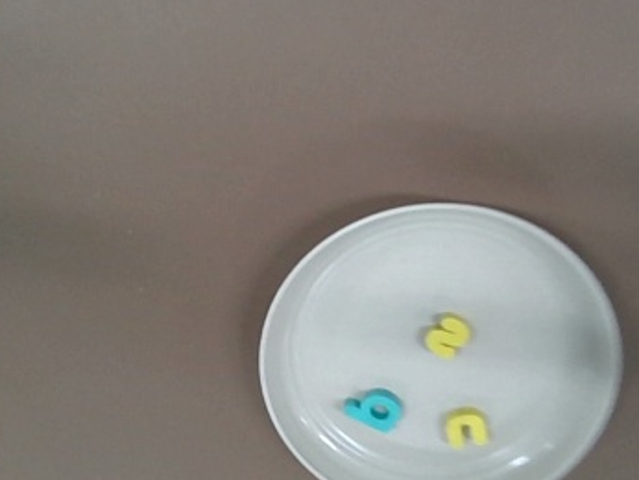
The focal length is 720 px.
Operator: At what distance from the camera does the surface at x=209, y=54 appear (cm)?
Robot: 38.0 cm.
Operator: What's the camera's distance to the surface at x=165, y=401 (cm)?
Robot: 45.1 cm.
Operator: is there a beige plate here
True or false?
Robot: True.
